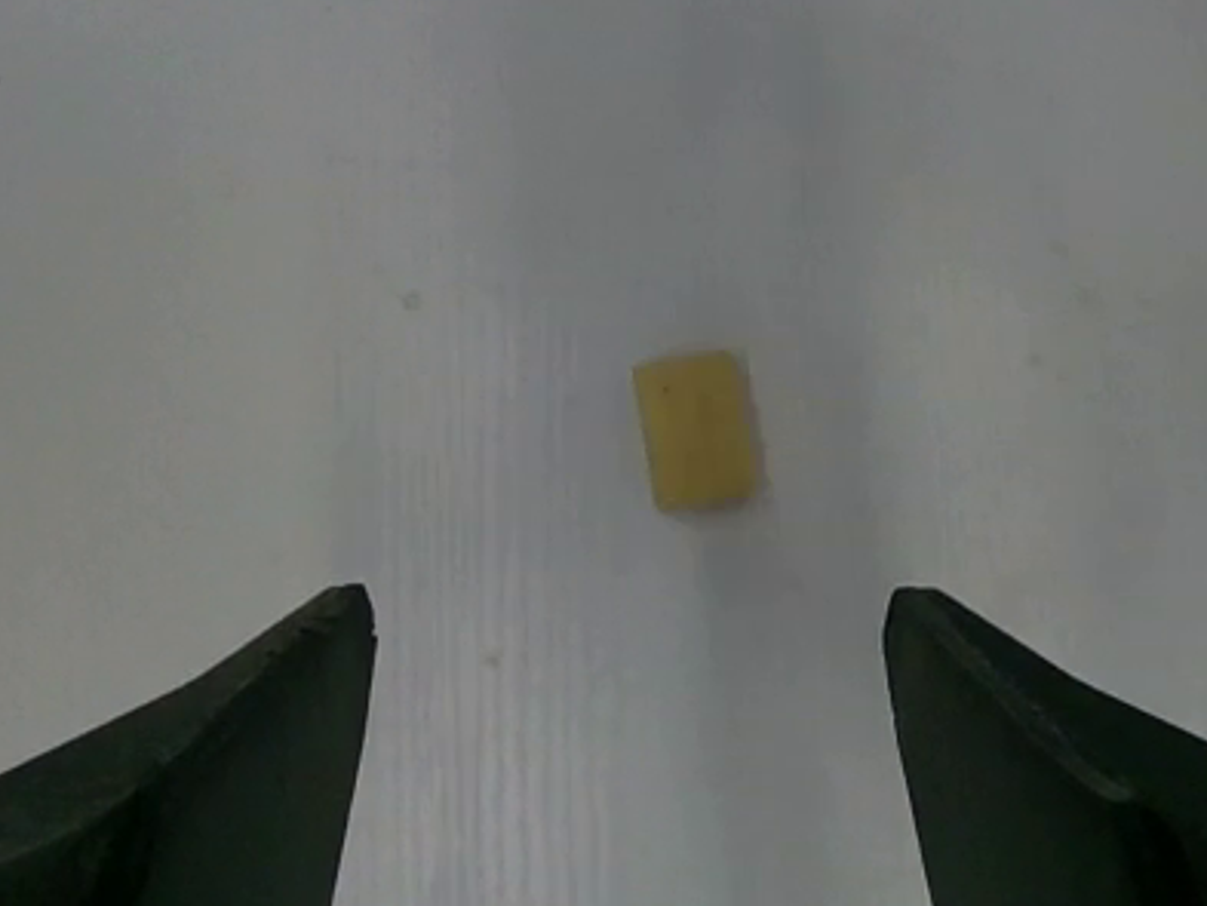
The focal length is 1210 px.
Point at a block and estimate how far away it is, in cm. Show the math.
Position in the image: (698, 431)
Opposite edges: (687, 355), (714, 512)
Span in pixels = √((714 − 687)² + (512 − 355)²) = 159 px
Physical span ≈ 3.4 cm
Depth = focal length × physical span ÷ span in pixels = 1210 × 3.4 ÷ 159 = 25.9 cm
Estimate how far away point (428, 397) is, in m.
0.281
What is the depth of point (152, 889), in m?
0.082
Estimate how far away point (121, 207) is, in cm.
29.6
